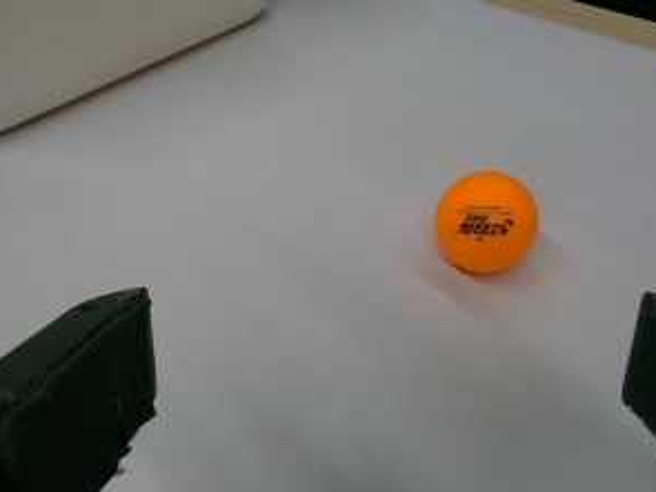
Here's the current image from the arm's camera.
Q1. Does the orange ball come in narrower than 0.6 inches? Yes or no?
A1. no

Q2. Which direction must the orange ball be moved, horizontally, to be centred in the photograph?
A2. left

